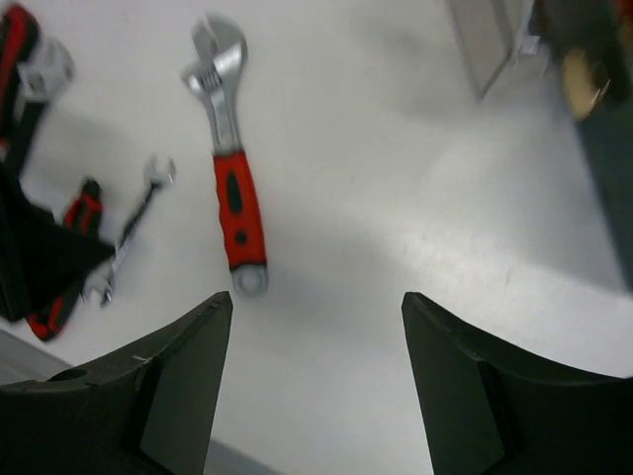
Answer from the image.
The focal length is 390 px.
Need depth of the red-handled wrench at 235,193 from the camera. 33.7 centimetres
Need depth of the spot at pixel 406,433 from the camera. 32.9 centimetres
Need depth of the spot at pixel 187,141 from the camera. 35.8 centimetres
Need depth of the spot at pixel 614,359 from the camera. 30.9 centimetres
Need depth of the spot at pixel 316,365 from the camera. 34.0 centimetres
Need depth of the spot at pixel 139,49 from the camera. 36.6 centimetres
